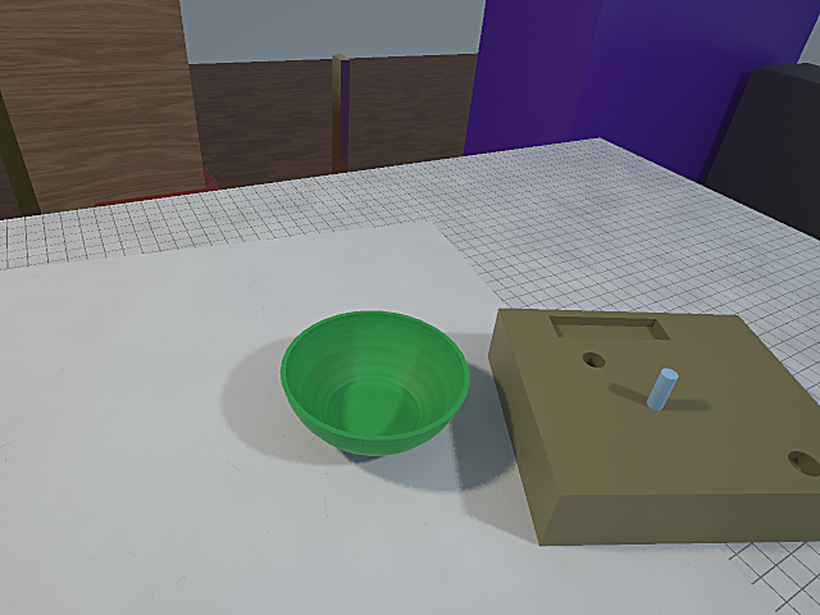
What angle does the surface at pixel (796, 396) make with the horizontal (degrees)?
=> 0
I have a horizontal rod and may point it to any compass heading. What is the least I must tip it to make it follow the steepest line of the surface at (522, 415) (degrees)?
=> 90
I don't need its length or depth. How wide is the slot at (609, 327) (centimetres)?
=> 2
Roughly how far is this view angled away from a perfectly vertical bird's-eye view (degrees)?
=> 54
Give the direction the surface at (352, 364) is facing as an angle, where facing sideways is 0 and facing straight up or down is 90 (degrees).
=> 43
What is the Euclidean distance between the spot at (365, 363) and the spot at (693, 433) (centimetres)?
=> 20
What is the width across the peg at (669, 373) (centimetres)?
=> 1
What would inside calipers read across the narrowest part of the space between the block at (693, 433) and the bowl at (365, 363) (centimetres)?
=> 3
